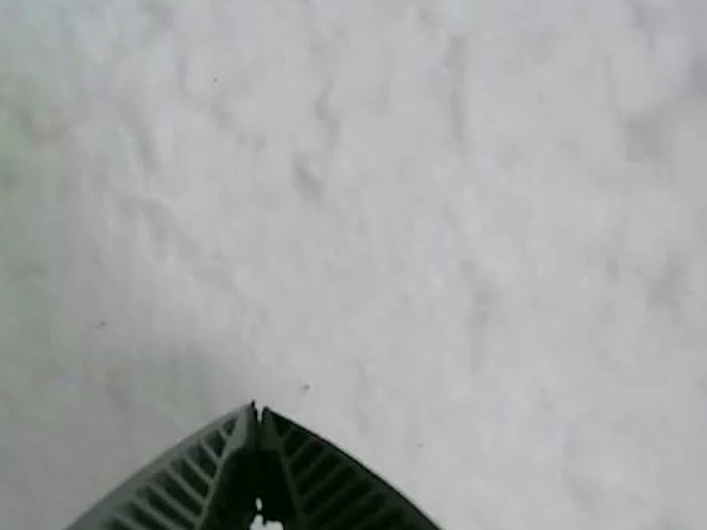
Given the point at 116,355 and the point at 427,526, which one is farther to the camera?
the point at 116,355

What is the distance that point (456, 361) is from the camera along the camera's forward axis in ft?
0.451

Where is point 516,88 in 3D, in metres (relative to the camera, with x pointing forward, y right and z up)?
(0.138, 0.031, 0.033)

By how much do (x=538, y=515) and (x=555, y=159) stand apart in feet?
0.220

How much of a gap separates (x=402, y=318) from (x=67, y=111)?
0.083 meters

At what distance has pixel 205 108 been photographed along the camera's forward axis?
143 mm

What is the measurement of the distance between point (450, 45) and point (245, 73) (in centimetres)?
4.1

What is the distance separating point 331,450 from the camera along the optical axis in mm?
110

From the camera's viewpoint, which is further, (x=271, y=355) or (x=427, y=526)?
(x=271, y=355)

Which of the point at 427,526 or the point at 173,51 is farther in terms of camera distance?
the point at 173,51

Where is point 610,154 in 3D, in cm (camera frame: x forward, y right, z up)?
(13.7, 4.7, 2.0)

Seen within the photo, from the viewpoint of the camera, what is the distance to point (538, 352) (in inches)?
5.38

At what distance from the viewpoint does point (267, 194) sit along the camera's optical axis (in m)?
0.142

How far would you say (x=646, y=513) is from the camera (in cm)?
13.4

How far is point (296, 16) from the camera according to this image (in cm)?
14.2

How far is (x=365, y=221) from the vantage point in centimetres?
14.0

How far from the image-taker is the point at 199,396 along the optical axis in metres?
0.141

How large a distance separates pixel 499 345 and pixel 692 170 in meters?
0.047

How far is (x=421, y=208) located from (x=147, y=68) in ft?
0.209

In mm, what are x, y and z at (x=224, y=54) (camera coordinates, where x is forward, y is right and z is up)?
(143, -26, 43)

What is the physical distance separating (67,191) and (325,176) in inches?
2.19
